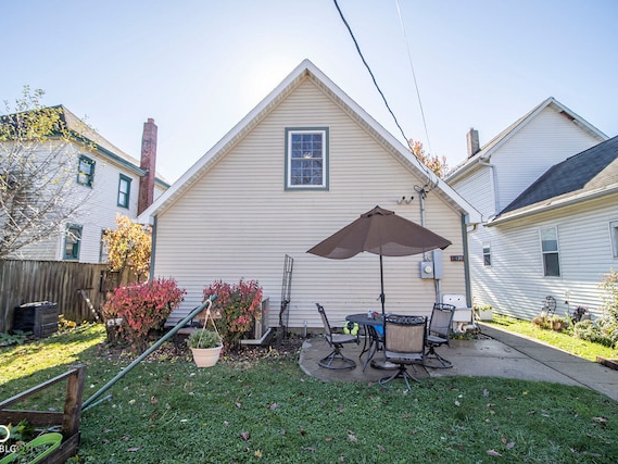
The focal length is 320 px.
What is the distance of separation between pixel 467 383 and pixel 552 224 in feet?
25.7

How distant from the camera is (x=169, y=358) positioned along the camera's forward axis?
6.17 m

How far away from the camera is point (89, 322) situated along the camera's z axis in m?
9.76

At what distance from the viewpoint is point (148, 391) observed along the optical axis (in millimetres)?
4432

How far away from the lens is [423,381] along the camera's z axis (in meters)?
4.79

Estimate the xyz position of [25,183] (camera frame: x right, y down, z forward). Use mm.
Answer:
(-7716, -1330, 8496)

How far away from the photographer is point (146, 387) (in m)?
4.60

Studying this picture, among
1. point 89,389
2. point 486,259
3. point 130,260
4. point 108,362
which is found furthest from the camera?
point 486,259

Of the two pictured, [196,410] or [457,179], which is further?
[457,179]

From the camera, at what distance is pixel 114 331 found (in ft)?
22.5

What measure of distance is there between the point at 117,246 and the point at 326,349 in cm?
794

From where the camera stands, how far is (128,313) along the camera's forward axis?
246 inches

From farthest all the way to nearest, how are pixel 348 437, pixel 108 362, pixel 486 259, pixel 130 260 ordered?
1. pixel 486 259
2. pixel 130 260
3. pixel 108 362
4. pixel 348 437

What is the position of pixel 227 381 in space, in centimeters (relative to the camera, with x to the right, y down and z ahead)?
(-124, 228, 484)

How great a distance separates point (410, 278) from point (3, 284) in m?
9.63

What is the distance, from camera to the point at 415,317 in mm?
5734

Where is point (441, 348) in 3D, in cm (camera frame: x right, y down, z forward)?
(281, 247, 689)

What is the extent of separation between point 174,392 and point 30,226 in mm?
7585

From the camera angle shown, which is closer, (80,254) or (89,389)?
(89,389)

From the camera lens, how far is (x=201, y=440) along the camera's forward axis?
3212 mm

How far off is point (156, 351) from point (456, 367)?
5.74 m

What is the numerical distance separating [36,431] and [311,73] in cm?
864
